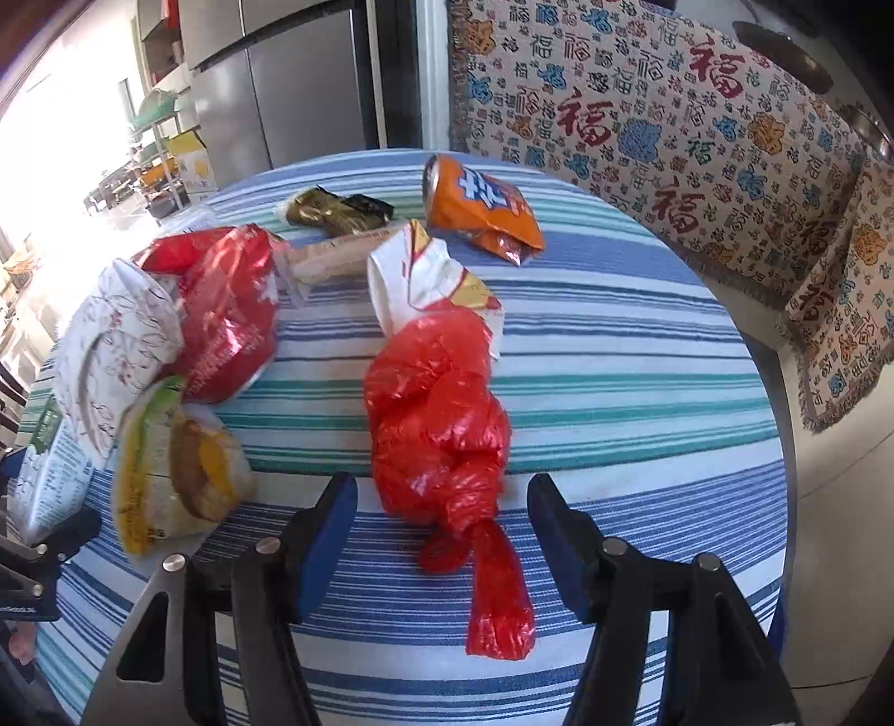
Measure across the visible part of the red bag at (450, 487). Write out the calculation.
True size ≈ 4.0 cm
Endpoints: (380, 496), (502, 481)
Size in pixels = √((502 - 380)² + (496 - 481)²) = 123 px
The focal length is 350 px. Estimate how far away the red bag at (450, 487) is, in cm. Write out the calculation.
Depth = focal length · true size / size in pixels = 350 · 4.0 / 123 = 11.4 cm
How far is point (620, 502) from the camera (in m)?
0.13
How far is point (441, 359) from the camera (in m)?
0.12
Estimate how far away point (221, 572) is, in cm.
6.5
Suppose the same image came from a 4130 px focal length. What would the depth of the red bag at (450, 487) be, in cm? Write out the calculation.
Depth = focal length · true size / size in pixels = 4130 · 4.0 / 123 = 134.3 cm
